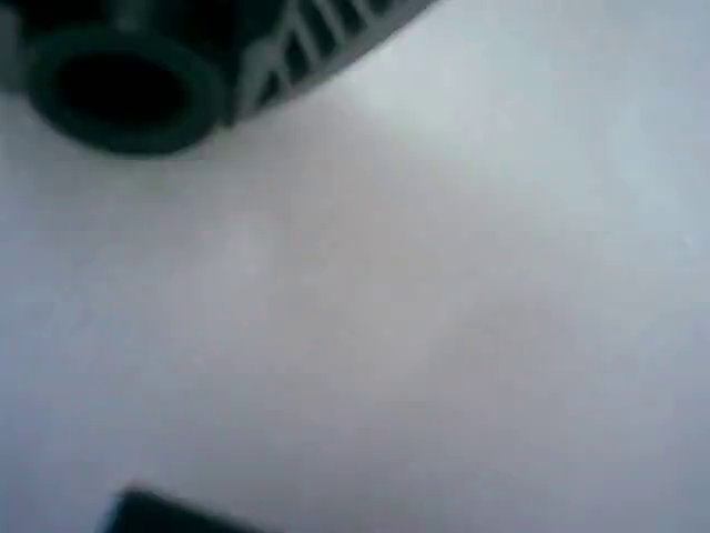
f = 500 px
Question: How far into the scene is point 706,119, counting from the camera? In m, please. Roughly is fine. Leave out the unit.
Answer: 0.11

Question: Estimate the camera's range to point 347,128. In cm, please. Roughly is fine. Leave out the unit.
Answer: 11

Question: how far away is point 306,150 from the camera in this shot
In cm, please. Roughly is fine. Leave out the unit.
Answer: 12

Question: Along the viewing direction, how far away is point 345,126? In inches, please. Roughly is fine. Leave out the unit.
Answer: 4

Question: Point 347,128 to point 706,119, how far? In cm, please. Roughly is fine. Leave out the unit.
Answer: 8

